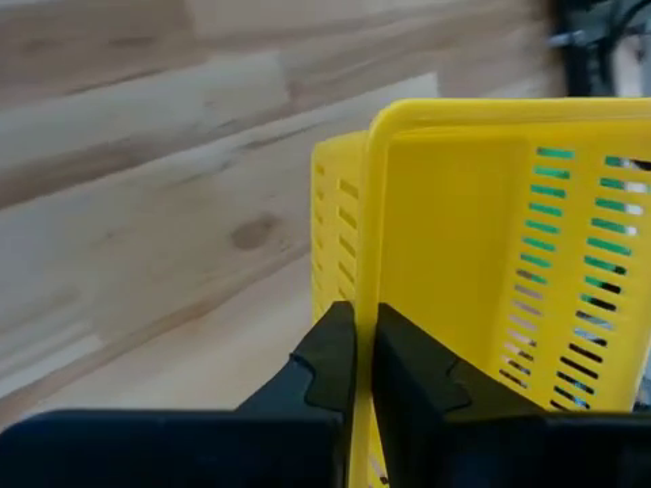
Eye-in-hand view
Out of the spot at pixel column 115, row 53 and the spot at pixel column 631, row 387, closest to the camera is the spot at pixel column 631, row 387.
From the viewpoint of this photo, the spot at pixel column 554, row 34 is 461 mm away.
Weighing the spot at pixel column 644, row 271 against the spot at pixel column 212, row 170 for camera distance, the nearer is the spot at pixel column 644, row 271.
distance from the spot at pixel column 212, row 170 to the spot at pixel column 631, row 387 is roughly 234 mm
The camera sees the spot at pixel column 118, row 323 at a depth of 252 mm.
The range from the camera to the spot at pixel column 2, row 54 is 210 mm.
